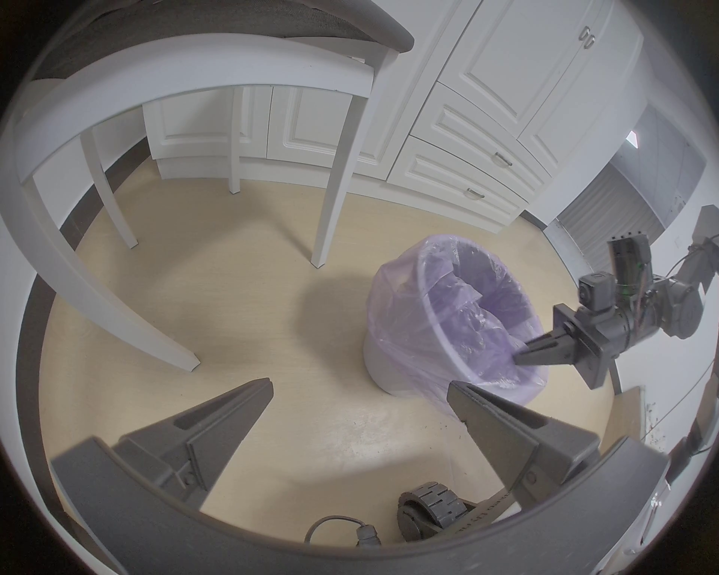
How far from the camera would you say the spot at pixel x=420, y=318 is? Close to 17.2cm.
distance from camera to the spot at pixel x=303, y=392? Looks like 30.3cm.
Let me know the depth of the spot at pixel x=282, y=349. It's roughly 32.9cm from the lens.
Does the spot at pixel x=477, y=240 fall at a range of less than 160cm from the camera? yes
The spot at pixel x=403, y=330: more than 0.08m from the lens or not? yes
